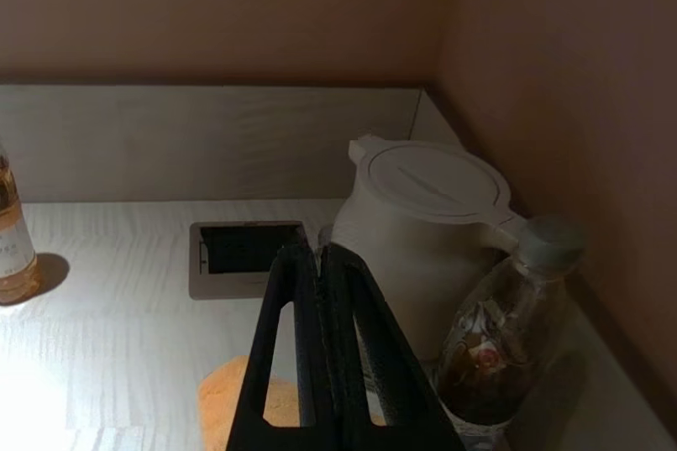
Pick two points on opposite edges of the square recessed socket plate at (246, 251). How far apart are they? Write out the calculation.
Physical size ≈ 8.5 cm
Edges: (246, 222), (248, 297)
Apparent size = √((248 - 246)² + (297 - 222)²) = 75 px
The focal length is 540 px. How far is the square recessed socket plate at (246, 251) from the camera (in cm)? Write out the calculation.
Depth = focal length · physical size / apparent size = 540 · 8.5 / 75 = 61.2 cm
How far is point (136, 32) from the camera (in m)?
0.57
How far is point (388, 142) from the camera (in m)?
0.45
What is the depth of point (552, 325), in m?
0.32
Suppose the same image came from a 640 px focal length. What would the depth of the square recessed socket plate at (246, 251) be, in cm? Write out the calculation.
Depth = focal length · physical size / apparent size = 640 · 8.5 / 75 = 72.5 cm
